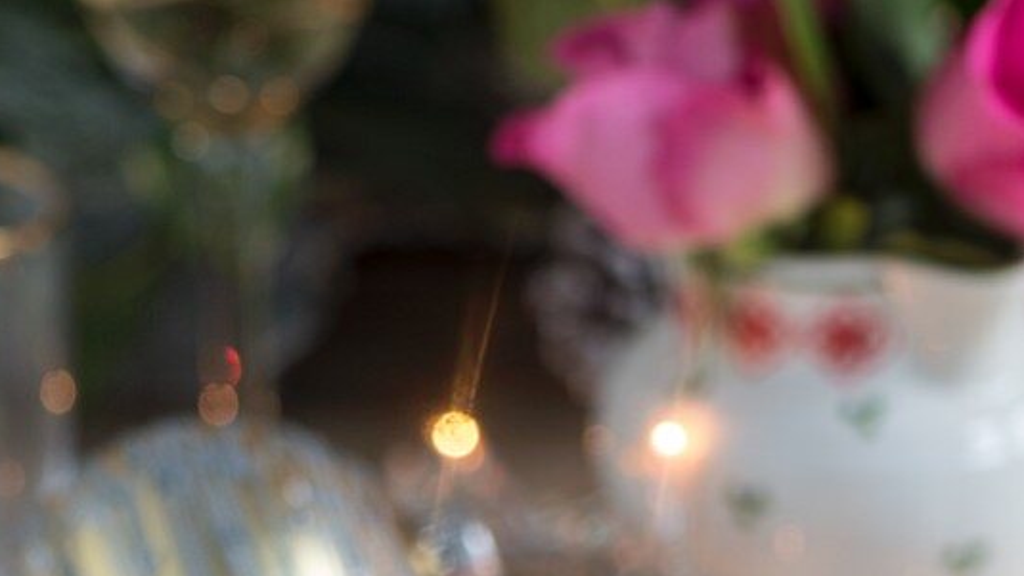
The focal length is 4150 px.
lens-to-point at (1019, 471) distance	0.937 m
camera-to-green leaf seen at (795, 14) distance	0.896 m
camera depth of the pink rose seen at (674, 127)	0.901 m
